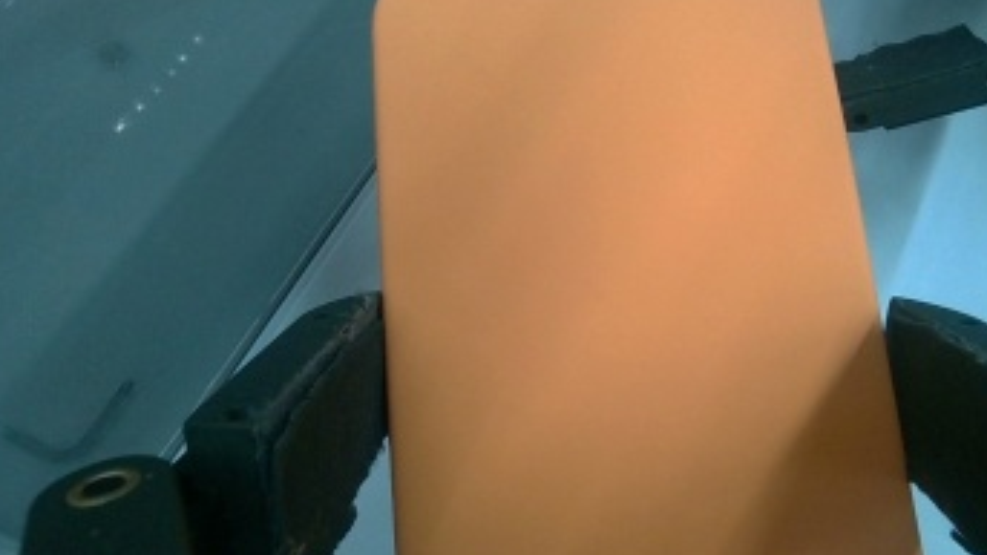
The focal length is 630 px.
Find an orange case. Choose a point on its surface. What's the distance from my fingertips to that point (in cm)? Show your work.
Where the fingertips would meet: pixel (631, 332), depth ~ 11.4 cm
Orange case: pixel (622, 291), depth ~ 8.5 cm
Forward = object depth - fingertip depth = 8.5 - 11.4 = -2.9 cm
Right of the fingertips ~ -0.4 cm
Down from the fingertips ~ -0.7 cm
Straight-line distance = sqrt(forward**2 + right**2 + down**2) = sqrt((-2.9)**2 + (-0.4)**2 + (-0.7)**2) = 3.0 cm
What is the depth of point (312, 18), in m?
0.185
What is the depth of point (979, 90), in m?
0.136
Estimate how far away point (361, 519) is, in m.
0.145
